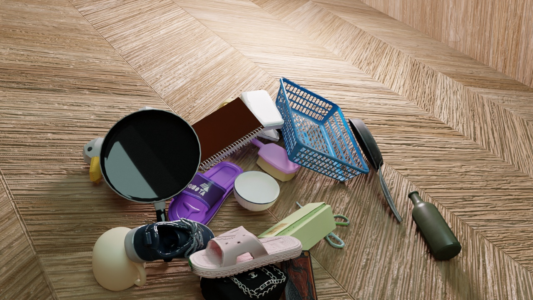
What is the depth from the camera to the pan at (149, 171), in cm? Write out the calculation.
Edge pixels: (175, 114), (122, 197)
True span across the line of sight ≈ 22.4 cm
Apparent span = √((175 - 122)² + (197 - 114)²) = 98 px
Focal length ≈ 380 px
Distance from the camera = focal length × true span / apparent span = 380 × 22.4 / 98 = 86.9 cm
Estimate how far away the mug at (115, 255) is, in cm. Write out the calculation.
Edge pixels: (119, 226), (119, 291)
True span across the line of sight ≈ 12.4 cm
Apparent span = 291 - 226 = 65 px
Distance from the camera = focal length × true span / apparent span = 380 × 12.4 / 65 = 72.5 cm
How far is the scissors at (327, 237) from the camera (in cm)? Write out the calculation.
Edge pixels: (297, 205), (349, 221)
True span across the line of sight ≈ 14.0 cm
Apparent span = √((349 - 297)² + (221 - 205)²) = 54 px
Distance from the camera = focal length × true span / apparent span = 380 × 14.0 / 54 = 98.5 cm
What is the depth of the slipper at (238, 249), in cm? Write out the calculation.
Edge pixels: (190, 269), (298, 239)
True span across the line of sight ≈ 21.7 cm
Apparent span = √((298 - 190)² + (269 - 239)²) = 112 px
Distance from the camera = focal length × true span / apparent span = 380 × 21.7 / 112 = 73.6 cm
